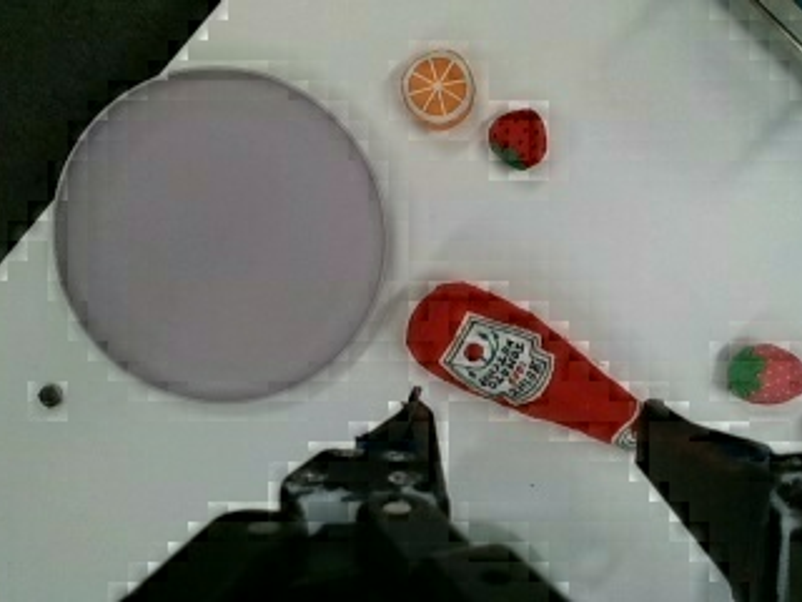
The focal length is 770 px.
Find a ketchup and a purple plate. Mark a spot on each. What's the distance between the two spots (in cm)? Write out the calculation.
Ketchup: at (520, 364), depth ≈ 53.9 cm
Purple plate: at (221, 232), depth ≈ 56.4 cm
Gap across the image ≈ 23.4 cm
Depth gap = 56.4 - 53.9 = 2.5 cm
Distance = √(gap across the image² + depth gap²) = √(23.4² + 2.5²) = 23.5 cm
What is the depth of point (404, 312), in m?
0.578
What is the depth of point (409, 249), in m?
0.576
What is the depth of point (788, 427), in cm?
59.2
